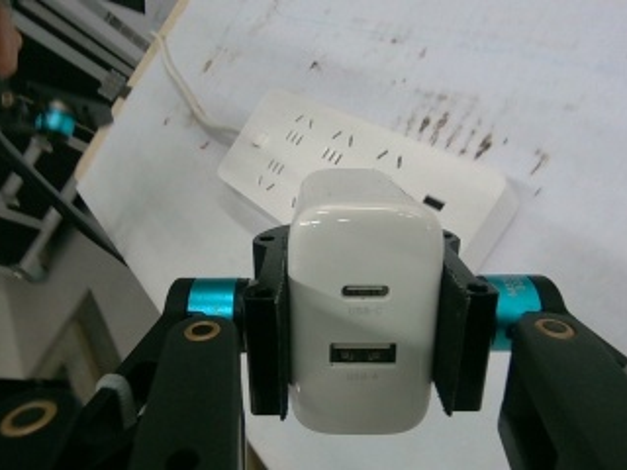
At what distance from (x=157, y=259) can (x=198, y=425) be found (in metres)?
0.381

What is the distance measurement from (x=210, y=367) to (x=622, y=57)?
26.9cm

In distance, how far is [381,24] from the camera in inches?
13.44

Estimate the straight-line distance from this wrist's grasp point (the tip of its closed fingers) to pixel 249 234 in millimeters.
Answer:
239

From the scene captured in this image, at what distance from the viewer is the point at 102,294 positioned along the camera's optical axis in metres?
1.712

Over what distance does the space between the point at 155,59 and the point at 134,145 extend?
0.439 feet

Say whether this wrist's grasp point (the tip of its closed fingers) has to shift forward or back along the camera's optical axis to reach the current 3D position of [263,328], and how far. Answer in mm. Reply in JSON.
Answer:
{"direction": "back", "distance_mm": 34}

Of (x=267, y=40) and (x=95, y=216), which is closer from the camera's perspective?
(x=267, y=40)

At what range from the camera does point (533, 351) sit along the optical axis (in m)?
0.066

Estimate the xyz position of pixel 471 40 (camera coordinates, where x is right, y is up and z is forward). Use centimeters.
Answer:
(10.6, 13.1, 28.6)

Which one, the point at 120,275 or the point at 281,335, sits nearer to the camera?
the point at 281,335

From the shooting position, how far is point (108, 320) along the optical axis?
1.626m

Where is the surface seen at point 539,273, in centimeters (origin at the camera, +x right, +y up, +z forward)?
(11.3, -1.9, 21.4)

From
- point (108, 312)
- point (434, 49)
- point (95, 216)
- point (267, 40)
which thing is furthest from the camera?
point (108, 312)

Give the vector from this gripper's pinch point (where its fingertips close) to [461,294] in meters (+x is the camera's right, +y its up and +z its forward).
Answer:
(0.020, -0.005, -0.033)

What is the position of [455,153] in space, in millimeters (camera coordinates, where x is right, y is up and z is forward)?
(87, 50, 264)

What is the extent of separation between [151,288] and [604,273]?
0.349m

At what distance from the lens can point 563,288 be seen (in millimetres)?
206

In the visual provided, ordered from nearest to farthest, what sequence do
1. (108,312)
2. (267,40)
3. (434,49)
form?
(434,49) < (267,40) < (108,312)

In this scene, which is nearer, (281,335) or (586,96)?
(281,335)

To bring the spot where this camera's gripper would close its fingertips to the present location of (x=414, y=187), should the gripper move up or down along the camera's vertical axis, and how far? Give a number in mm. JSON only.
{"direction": "up", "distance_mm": 33}

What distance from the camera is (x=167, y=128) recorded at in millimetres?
480

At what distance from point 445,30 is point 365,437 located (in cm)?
27.3

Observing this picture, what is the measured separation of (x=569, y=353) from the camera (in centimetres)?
6.5

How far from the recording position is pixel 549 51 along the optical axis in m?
0.252

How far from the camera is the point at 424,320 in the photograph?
0.088m

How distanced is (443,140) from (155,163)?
0.324 meters
